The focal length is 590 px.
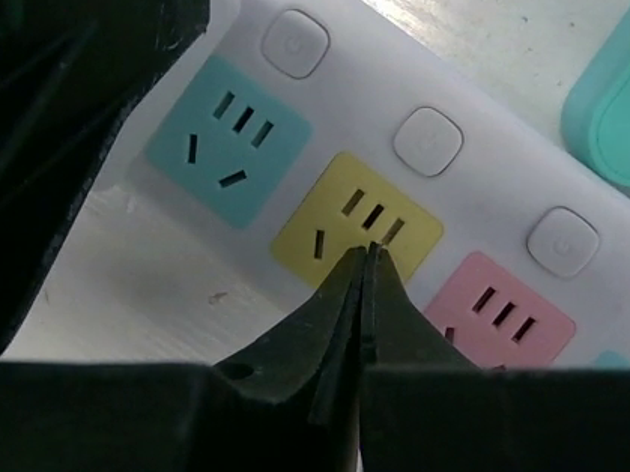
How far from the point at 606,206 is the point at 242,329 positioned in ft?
0.38

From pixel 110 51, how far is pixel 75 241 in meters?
0.12

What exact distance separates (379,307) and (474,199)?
0.165 ft

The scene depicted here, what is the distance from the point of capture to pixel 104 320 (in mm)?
204

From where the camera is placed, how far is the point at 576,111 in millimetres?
147

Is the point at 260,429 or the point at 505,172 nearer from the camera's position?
the point at 260,429

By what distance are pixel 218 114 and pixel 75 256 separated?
82mm

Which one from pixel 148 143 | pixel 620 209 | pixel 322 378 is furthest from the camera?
pixel 148 143

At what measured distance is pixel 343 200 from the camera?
146 mm

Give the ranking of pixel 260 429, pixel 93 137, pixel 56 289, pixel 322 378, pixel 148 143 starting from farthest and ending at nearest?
pixel 56 289, pixel 148 143, pixel 93 137, pixel 322 378, pixel 260 429

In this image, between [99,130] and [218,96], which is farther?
[218,96]

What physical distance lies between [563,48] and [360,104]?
0.07m

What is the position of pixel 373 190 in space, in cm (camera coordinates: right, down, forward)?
(1.4, -1.1, 14.4)

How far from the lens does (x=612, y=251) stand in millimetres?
134

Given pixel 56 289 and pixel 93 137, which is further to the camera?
pixel 56 289

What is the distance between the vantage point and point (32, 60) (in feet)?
0.26

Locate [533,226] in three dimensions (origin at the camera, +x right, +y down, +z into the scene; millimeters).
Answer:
(52, -2, 137)

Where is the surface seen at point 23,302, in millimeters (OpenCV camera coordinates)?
(-44, 10, 96)

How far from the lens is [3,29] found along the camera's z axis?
7.0 centimetres

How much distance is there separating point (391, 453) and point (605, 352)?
4.95 inches

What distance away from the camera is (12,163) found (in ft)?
0.30

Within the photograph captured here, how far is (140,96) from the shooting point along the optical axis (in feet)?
0.36

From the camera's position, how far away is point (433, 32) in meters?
0.17
